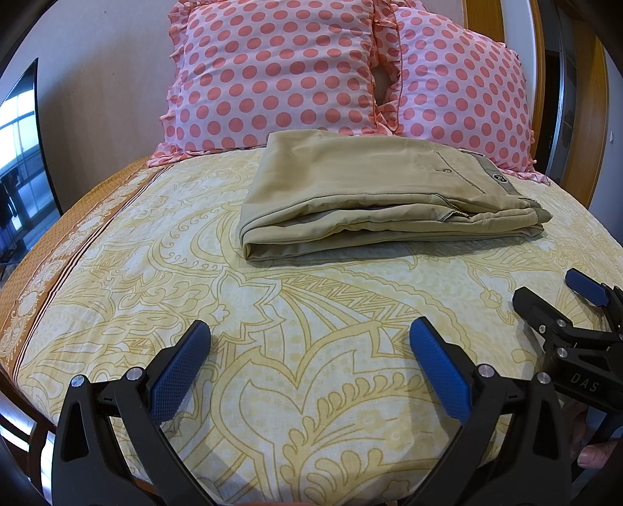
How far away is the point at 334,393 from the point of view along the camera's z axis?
93 mm

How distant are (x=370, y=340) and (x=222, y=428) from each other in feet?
0.272

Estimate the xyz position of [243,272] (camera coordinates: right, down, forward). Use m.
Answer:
(-0.045, 0.012, 0.154)

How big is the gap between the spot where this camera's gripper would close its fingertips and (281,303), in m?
0.018

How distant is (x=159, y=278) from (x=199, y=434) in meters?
0.115

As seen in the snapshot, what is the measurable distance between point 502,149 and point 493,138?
3.6 cm

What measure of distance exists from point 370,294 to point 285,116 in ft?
1.217

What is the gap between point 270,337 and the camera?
11.7 centimetres

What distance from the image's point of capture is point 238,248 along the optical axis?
0.571ft

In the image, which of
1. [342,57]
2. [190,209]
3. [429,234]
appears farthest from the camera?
[342,57]

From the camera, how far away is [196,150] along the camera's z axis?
41.4 cm

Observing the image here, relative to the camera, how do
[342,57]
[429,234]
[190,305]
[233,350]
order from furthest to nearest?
[342,57] > [429,234] > [190,305] > [233,350]

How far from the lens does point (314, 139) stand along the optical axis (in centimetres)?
29.1

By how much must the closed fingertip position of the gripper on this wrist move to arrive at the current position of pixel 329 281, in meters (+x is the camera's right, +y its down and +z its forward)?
(0.012, -0.018, 0.016)

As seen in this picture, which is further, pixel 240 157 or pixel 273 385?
pixel 240 157

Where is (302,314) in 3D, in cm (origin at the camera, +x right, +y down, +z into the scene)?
(-0.4, 3.3, 12.8)

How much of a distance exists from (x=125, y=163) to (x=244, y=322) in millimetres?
721

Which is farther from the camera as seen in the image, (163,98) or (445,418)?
(163,98)

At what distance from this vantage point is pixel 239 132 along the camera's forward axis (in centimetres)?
39.1

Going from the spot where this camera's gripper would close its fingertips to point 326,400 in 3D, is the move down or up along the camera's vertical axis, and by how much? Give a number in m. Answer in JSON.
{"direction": "down", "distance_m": 0.029}

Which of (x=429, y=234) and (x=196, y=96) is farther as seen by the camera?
(x=196, y=96)

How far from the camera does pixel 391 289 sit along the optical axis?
14.0 cm

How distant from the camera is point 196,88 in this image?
1.137 feet

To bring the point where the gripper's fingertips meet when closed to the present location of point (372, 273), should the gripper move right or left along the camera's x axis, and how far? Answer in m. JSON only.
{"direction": "right", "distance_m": 0.040}

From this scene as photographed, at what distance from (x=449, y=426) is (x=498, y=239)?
0.611 ft

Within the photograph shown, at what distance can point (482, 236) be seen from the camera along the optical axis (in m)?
0.172

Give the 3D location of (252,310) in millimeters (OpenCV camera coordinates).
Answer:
(-33, 32, 130)
